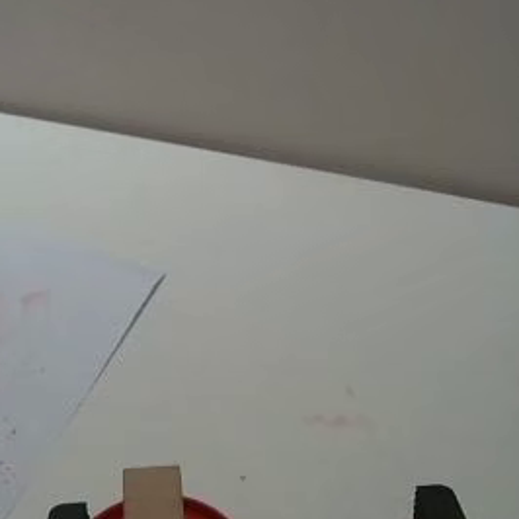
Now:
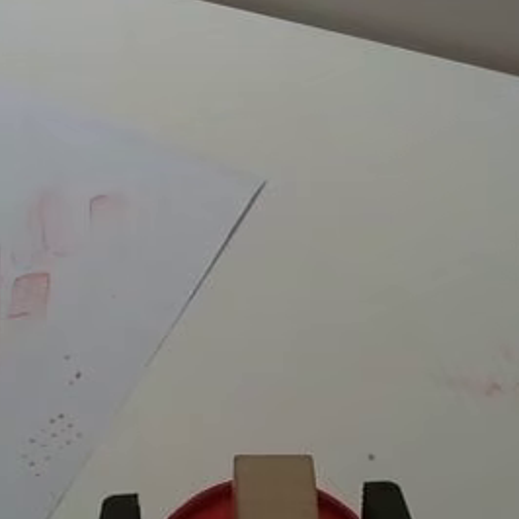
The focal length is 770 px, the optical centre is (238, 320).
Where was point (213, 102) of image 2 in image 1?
[118, 217]
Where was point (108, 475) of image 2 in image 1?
[40, 503]
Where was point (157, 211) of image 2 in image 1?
[74, 303]
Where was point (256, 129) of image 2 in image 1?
[152, 236]
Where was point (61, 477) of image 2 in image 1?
[2, 508]
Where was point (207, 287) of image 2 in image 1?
[115, 359]
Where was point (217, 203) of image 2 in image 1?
[122, 294]
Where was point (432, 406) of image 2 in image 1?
[290, 436]
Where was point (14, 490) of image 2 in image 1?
out of view
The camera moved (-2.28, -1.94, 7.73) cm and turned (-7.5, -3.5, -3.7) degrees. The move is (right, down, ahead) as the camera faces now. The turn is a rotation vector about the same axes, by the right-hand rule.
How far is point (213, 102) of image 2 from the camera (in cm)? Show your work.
In image 1: (118, 217)
Lens distortion: small
Without the rotation = (118, 217) rotated by (7.5, 3.5, 3.7) degrees = (174, 107)
Parallax in x = 174 - 213 = -39 px
Pixels from centre = 174 - 238 = -64 px
Depth = (focal length * move right - pixels from centre * move ahead) / parallax = (770 * (-2.28) - (-64) * 7.73) / (-39) = (-1755.6 - (-494.72)) / (-39) = -1260.88 / (-39) = 32.3 cm
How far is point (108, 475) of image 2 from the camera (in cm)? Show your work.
In image 1: (40, 503)
Lens distortion: small
Without the rotation = (40, 503) rotated by (7.5, 3.5, 3.7) degrees = (85, 386)
Parallax in y = 386 - 475 = -89 px
Pixels from centre = 386 - 320 = 66 px
Depth = (focal length * move down - pixels from centre * move ahead) / parallax = (770 * (-1.94) - 66 * 7.73) / (-89) = (-1493.8 - 510.18) / (-89) = -2003.98 / (-89) = 22.5 cm
